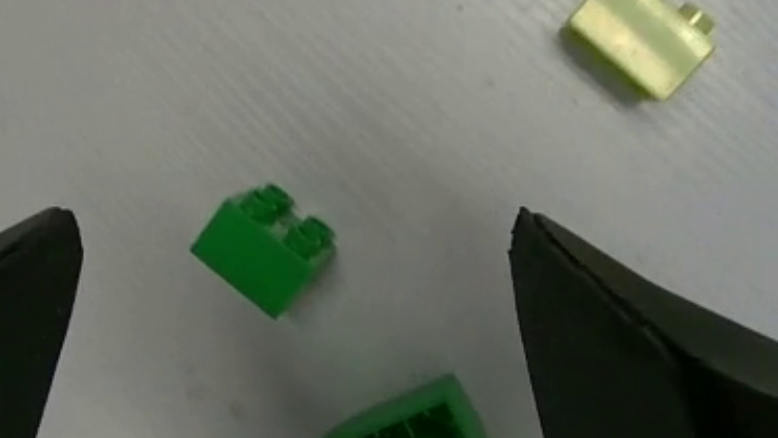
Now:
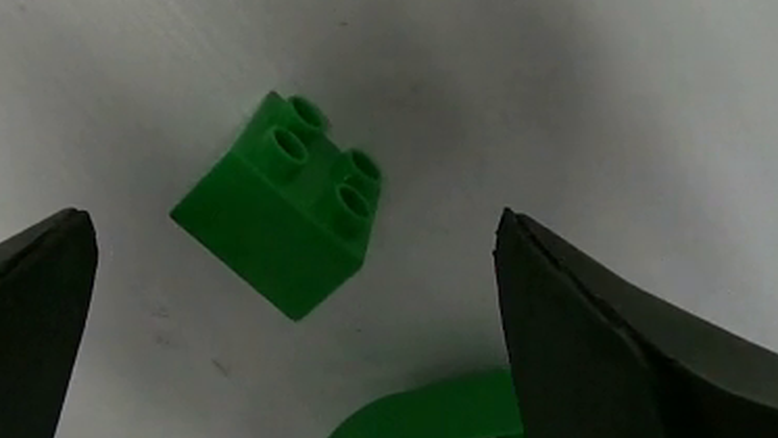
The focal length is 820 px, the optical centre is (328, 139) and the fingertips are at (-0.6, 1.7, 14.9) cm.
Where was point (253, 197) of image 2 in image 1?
[241, 229]
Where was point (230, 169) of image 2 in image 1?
[226, 214]
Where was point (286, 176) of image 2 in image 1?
[263, 218]
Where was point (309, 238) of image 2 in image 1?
[279, 255]
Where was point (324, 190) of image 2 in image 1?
[289, 229]
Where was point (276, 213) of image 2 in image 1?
[257, 239]
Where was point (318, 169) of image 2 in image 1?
[286, 223]
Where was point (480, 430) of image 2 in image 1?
[418, 407]
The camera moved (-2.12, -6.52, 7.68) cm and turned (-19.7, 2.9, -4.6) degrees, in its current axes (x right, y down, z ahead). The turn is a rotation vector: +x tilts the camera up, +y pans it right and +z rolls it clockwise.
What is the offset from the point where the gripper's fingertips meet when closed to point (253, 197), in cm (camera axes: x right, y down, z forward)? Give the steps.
In image 1: (241, 229)
Lens distortion: small
With the camera's turn undone = (241, 229) rotated by (19.7, -2.9, 4.6) degrees = (200, -66)
Disparity in y = -66 - 197 = -263 px
Pixels from centre = -66 - 139 = -205 px
Depth = (focal length * move down - pixels from centre * move ahead) / disparity = (820 * (-6.52) - (-205) * 7.68) / (-263) = (-5346.4 - (-1574.4)) / (-263) = -3772 / (-263) = 14.3 cm
Right of the camera = (x - centre x) * depth / focal length = (253 - 328) * 14.3 / 820 = -1.3 cm
Down from the camera = (y - centre y) * depth / focal length = (197 - 139) * 14.3 / 820 = 1.0 cm
From the fingertips = (right, down, depth) - fingertips = (-1.3, 1.0, 14.3) - (-0.6, 1.7, 14.9) = (-0.7, -0.7, -0.6) cm
Between the fingers? yes
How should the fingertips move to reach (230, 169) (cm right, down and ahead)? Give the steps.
In image 1: (226, 214)
Lens distortion: small
With the camera's turn undone = (226, 214) rotated by (19.7, -2.9, 4.6) degrees = (185, -84)
Disparity in y = -84 - 169 = -253 px
Pixels from centre = -84 - 139 = -223 px
Depth = (focal length * move down - pixels from centre * move ahead) / disparity = (820 * (-6.52) - (-223) * 7.68) / (-253) = (-5346.4 - (-1712.64)) / (-253) = -3633.76 / (-253) = 14.4 cm
Right of the camera = (x - centre x) * depth / focal length = (230 - 328) * 14.4 / 820 = -1.7 cm
Down from the camera = (y - centre y) * depth / focal length = (169 - 139) * 14.4 / 820 = 0.5 cm
From the fingertips = (right, down, depth) - fingertips = (-1.7, 0.5, 14.4) - (-0.6, 1.7, 14.9) = (-1.1, -1.2, -0.5) cm
Between the fingers? maybe
